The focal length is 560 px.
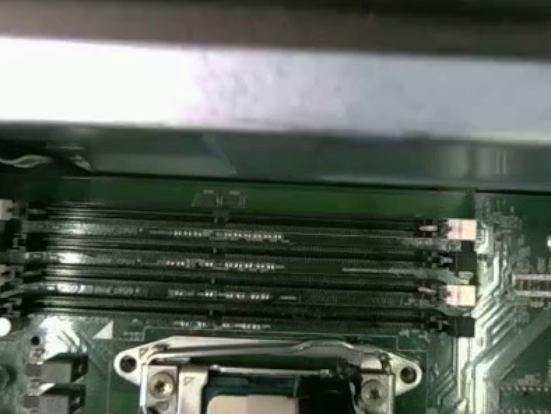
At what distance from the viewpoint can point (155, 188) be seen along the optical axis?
0.631 ft

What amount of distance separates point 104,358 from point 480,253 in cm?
13.4

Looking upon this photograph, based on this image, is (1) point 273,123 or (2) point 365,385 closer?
(1) point 273,123

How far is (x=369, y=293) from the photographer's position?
18.9 centimetres

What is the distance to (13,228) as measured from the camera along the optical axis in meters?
0.181

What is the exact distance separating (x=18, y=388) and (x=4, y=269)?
0.044 meters

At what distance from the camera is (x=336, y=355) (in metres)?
0.187

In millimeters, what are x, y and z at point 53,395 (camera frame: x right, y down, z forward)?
(-72, 61, 185)

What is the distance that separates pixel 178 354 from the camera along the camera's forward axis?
0.613ft

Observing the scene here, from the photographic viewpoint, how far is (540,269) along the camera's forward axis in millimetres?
192

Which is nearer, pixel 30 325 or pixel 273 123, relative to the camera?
pixel 273 123

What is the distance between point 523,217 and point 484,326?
0.041 m

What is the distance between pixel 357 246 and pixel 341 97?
0.496 ft

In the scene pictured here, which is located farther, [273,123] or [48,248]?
[48,248]

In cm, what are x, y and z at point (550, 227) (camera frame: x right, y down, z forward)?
(9.7, 0.7, 19.3)

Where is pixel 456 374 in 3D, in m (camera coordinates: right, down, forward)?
(0.062, 0.057, 0.190)

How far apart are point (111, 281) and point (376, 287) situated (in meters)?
0.090

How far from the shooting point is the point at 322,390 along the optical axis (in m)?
0.144

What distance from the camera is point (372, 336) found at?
0.623ft

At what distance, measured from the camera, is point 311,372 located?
7.28 inches

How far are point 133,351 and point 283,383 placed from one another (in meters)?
0.051
